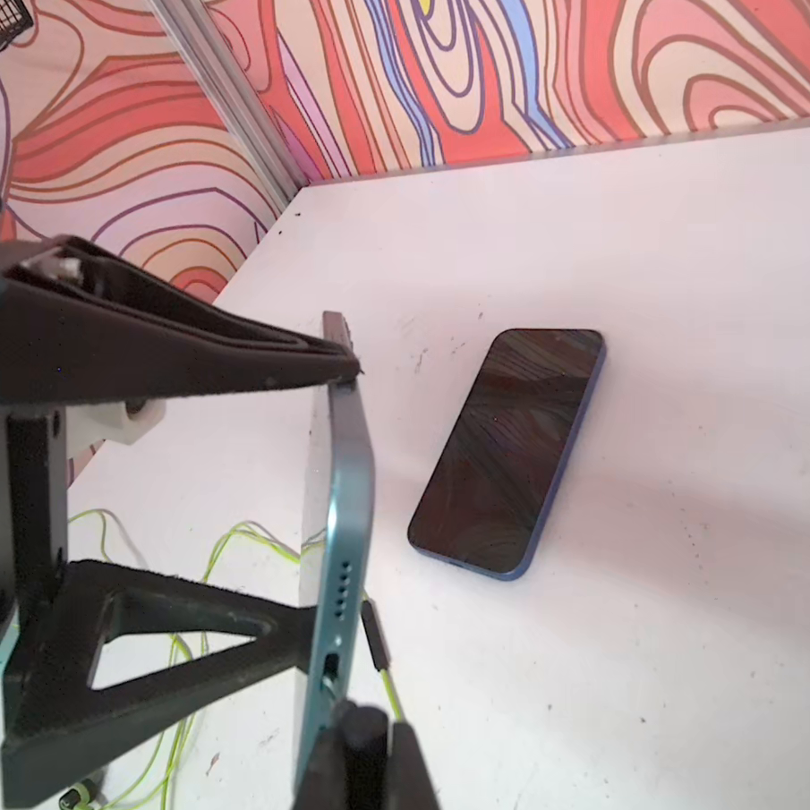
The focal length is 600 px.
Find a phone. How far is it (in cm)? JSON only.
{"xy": [487, 497], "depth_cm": 32.5}
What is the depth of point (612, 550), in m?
0.280
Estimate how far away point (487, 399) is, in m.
0.367
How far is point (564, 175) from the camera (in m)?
0.479
